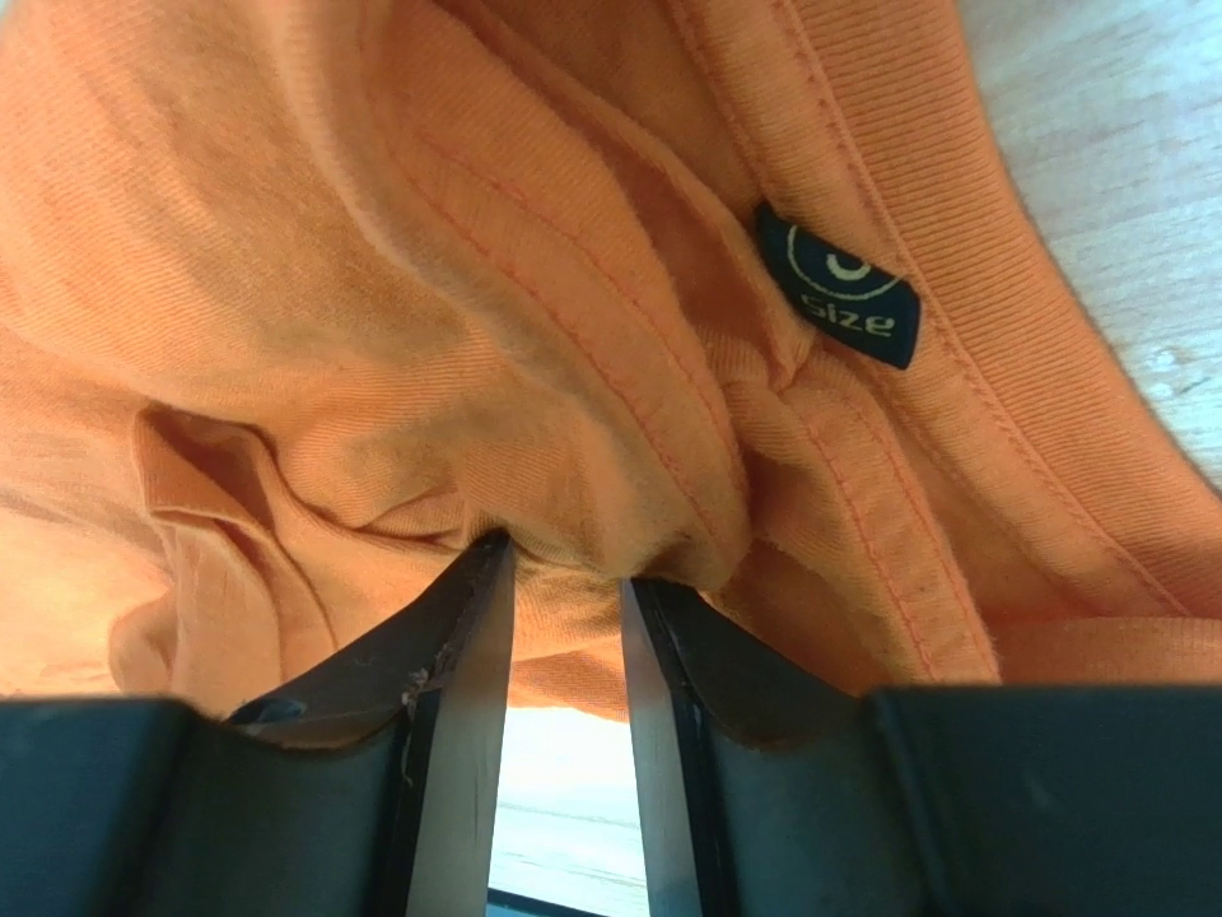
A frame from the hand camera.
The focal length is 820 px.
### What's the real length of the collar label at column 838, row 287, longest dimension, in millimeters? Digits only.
21

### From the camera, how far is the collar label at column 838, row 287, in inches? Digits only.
3.6

